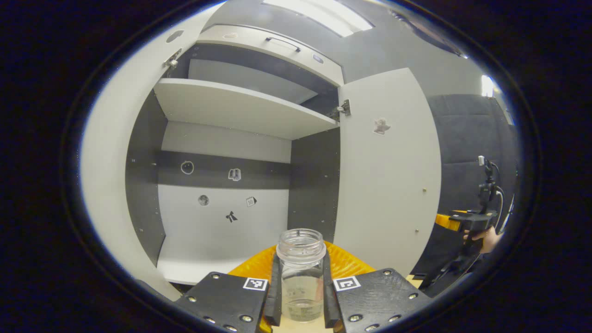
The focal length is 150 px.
Estimate the real-world distance between the point at [292, 58] and the point at [209, 76]. Use mm. A rough figure will do.
Around 198 mm, point to point.
Estimate the distance from the camera to the point at [292, 58]. Use mm. A rough figure will do.
About 202 mm from the camera.
Give the 3D distance separating the point at [286, 57] and the point at [226, 72]. Use mm. A rough figure will do.
Best guess: 142 mm.
How far into the scene is the point at [209, 76], counting from the camera? Use mm. A rough figure will do.
About 233 mm.
Measure the point at [238, 79] to the point at [231, 75], straight line. Use mm. A rough figure will do.
About 23 mm, straight-line.
